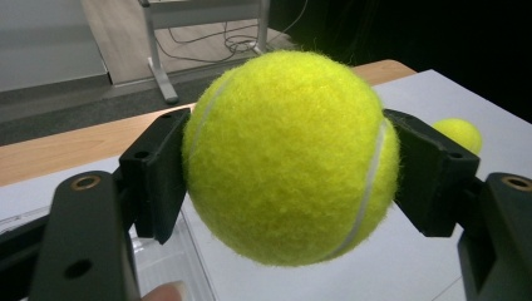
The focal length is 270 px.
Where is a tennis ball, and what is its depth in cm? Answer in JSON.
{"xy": [290, 152], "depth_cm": 7.3}
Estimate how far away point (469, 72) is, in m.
1.079
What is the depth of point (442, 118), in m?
0.465
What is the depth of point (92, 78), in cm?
153.0
